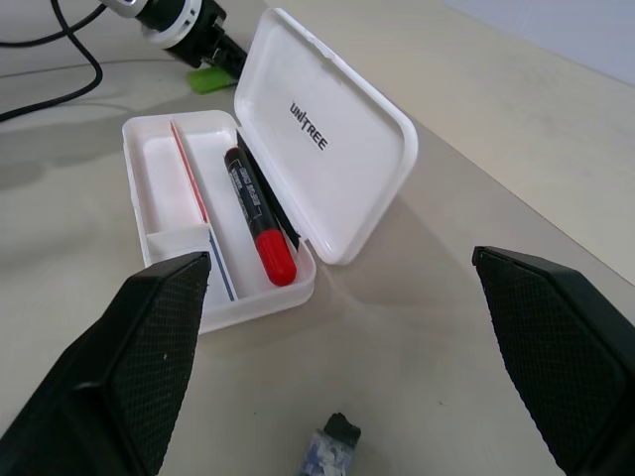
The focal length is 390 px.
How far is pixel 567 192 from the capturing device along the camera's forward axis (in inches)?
12.83

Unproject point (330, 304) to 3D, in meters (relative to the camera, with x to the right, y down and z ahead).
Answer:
(0.011, 0.036, 0.214)

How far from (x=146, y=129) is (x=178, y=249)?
0.129 m

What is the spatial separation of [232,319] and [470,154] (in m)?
0.277

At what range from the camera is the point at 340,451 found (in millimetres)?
145

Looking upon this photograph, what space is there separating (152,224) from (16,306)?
82mm

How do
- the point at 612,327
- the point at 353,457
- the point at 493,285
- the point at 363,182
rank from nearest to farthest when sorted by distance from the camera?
the point at 612,327, the point at 493,285, the point at 353,457, the point at 363,182

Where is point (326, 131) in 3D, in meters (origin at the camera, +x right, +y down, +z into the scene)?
(0.009, -0.061, 0.225)

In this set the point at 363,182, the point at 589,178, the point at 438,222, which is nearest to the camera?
the point at 363,182

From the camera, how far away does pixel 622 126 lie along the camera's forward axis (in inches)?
17.16

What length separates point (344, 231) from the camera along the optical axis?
20.7 centimetres

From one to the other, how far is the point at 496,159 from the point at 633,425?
13.50 inches

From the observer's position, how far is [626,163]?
14.64 inches

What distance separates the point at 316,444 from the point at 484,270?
0.095m

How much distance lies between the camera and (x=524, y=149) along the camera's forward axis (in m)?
0.379

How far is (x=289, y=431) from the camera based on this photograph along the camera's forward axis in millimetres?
161

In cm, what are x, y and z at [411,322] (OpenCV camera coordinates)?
(5.3, 4.5, 20.9)

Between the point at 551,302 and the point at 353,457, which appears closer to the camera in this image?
the point at 551,302

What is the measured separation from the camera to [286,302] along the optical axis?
20.4cm

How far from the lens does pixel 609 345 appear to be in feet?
0.193

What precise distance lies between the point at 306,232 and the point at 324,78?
9.1 cm

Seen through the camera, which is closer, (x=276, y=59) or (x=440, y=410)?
(x=440, y=410)
